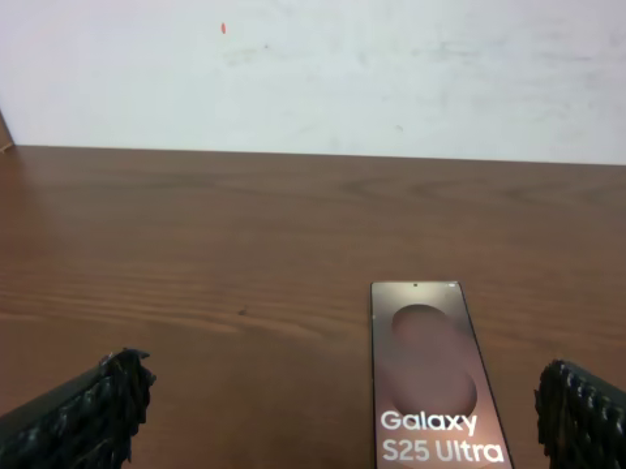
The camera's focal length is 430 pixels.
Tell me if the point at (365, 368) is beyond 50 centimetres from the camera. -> no
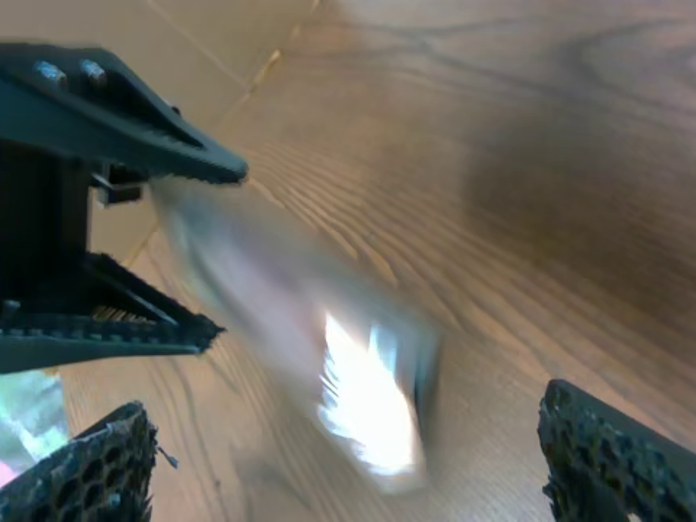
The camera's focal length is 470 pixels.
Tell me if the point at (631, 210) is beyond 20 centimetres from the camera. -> yes
